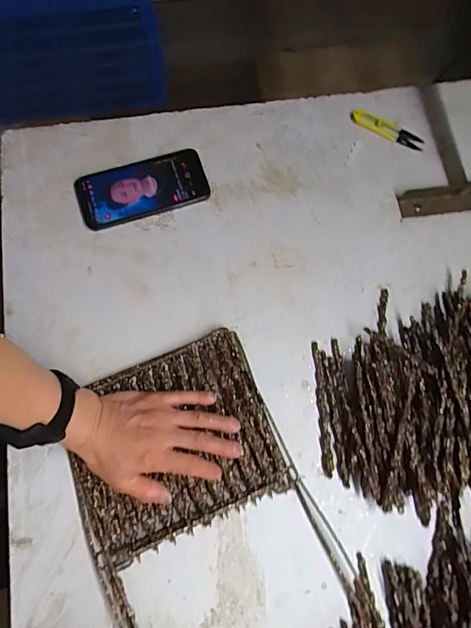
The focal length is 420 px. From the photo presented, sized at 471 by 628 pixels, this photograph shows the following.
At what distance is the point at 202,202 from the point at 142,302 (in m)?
0.15

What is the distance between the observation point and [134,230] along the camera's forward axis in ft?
1.82

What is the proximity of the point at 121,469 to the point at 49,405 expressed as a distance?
108 mm

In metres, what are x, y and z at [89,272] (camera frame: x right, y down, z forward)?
(-0.186, -0.053, 0.539)

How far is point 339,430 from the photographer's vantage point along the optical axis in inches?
19.38

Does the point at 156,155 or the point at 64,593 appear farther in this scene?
the point at 156,155

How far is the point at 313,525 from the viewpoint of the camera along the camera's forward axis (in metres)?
0.47

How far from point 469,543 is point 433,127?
539 mm

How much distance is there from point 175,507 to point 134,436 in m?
0.09

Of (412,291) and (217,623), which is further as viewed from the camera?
(412,291)

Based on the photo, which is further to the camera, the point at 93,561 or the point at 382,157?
the point at 382,157

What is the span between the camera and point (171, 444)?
1.435 ft

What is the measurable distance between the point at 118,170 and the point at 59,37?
3.078ft

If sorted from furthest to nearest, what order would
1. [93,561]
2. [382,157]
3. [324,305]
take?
[382,157]
[324,305]
[93,561]

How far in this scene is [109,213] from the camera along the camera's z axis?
54.7 centimetres

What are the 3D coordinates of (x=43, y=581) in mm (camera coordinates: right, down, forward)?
(-203, 283, 447)

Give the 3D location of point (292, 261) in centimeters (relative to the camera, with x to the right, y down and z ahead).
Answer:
(7.5, -6.8, 55.1)

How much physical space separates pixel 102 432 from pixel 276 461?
0.19m

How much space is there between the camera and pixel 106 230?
0.55 metres

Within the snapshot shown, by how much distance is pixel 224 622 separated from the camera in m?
0.45

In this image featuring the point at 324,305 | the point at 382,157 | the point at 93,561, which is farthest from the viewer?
the point at 382,157

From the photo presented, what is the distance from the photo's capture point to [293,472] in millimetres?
466

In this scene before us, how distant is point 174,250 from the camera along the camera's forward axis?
554mm
